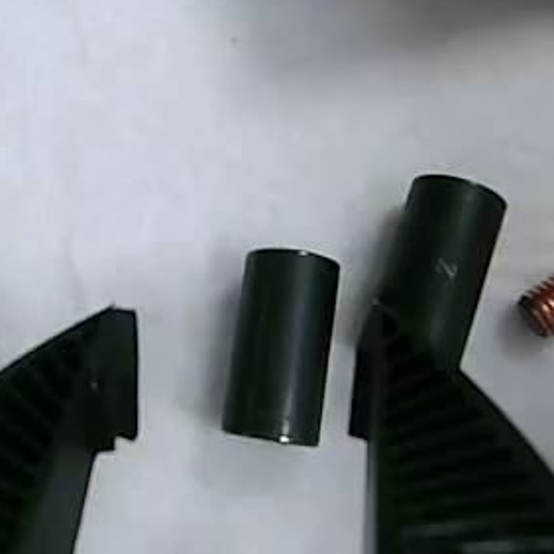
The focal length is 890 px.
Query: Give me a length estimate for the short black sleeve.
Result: 3.3 centimeters.
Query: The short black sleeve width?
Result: 1.7 centimeters.
